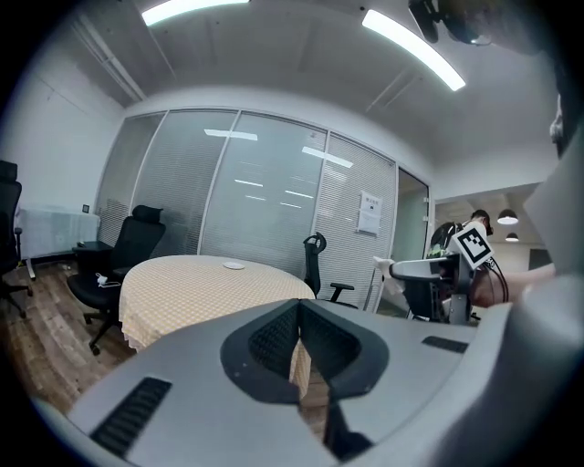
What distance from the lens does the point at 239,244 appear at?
1.282 metres

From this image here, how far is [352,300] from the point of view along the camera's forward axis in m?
1.491

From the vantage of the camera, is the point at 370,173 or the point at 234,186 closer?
the point at 234,186

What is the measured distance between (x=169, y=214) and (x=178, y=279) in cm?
106.3

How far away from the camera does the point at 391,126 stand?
161.6 cm

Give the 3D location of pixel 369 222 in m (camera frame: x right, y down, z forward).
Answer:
(0.904, -0.128, 1.515)

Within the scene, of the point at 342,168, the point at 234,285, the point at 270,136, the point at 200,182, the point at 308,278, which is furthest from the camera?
the point at 342,168

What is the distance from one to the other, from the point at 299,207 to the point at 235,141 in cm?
99.9

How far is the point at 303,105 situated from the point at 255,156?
96.7 cm

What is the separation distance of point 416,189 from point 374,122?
1.254m

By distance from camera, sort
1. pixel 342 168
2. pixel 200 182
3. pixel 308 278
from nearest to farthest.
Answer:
pixel 308 278, pixel 200 182, pixel 342 168

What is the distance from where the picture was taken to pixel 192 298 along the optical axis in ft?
1.382

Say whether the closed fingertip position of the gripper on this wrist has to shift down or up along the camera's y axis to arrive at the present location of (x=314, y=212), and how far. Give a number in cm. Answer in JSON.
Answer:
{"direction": "up", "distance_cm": 25.9}

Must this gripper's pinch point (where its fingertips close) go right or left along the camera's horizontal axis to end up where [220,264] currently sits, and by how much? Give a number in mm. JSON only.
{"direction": "left", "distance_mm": 530}

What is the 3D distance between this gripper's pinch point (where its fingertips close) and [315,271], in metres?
0.949

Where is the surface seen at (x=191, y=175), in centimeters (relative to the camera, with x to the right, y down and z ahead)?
(-106.3, -59.9, 118.2)

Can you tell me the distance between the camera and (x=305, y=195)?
1.388m

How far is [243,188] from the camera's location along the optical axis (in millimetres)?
1282

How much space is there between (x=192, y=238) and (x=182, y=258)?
18.68 inches

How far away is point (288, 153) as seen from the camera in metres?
1.354

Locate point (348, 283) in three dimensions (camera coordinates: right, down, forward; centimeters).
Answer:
(63.4, 58.3, 147.5)

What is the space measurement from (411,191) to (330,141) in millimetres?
1520

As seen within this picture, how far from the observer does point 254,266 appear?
1046 millimetres

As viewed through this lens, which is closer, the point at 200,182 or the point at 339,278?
the point at 200,182

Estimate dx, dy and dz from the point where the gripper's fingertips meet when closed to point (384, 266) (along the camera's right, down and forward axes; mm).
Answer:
(157, 8, 109)

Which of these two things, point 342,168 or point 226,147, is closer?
point 226,147

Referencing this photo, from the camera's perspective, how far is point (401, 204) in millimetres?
1658
